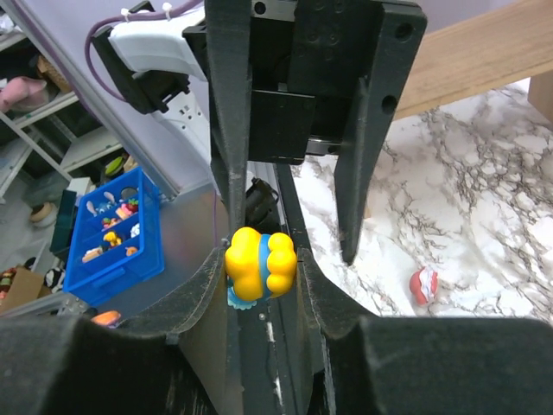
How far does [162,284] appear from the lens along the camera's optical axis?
74.6cm

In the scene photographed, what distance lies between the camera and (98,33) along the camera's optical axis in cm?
41.3

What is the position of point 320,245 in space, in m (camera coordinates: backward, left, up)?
(-0.656, -0.081, -0.071)

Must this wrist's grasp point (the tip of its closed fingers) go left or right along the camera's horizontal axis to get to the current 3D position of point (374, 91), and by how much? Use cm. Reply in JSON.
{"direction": "right", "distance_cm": 5.2}

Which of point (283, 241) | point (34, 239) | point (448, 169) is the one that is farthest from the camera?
point (34, 239)

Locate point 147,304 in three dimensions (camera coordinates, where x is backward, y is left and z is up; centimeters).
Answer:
(-72.1, 28.1, -20.4)

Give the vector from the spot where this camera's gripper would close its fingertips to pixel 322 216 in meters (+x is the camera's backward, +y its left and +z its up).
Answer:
(-0.553, -0.097, 0.005)

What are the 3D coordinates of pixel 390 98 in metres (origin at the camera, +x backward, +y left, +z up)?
(-0.168, -0.056, 0.055)

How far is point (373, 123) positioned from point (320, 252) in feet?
1.631

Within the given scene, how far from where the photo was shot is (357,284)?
22.59 inches

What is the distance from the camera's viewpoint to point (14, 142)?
2.530 metres

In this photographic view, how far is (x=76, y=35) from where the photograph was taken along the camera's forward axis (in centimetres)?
65.4

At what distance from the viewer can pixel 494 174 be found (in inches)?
24.22

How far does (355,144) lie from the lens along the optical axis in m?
0.169

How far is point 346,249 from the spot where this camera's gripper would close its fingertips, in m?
0.045

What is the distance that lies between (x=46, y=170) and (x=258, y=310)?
9.758 feet

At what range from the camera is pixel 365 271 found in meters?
0.585

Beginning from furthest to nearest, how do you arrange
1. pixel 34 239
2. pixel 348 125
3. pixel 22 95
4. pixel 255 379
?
1. pixel 34 239
2. pixel 22 95
3. pixel 255 379
4. pixel 348 125

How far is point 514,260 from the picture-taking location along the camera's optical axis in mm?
504

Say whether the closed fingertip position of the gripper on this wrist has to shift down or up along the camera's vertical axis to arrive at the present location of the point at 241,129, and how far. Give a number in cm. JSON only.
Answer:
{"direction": "up", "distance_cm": 5.7}

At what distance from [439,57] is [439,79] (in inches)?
2.65

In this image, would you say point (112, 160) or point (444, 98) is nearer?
point (444, 98)

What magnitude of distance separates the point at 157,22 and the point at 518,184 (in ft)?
2.009

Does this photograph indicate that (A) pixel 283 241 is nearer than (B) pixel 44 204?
Yes

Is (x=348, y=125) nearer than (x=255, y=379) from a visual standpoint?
Yes

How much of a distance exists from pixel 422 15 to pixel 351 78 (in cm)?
4.3

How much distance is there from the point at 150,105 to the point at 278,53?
37.1 centimetres
